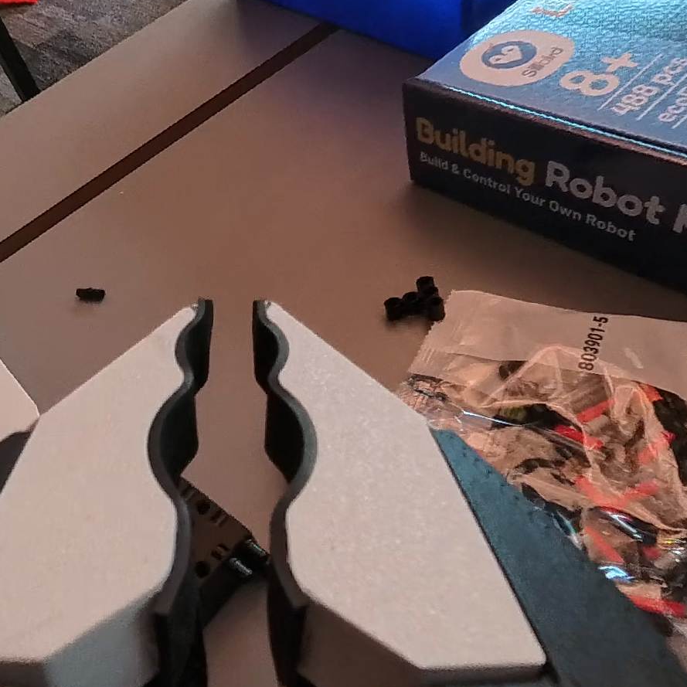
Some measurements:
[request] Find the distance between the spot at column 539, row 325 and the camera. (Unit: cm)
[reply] Approximately 26.7 cm
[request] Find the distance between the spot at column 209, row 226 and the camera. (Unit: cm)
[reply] Approximately 35.0 cm
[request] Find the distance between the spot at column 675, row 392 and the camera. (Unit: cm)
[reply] Approximately 23.9 cm
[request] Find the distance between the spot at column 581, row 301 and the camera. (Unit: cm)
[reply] Approximately 28.2 cm
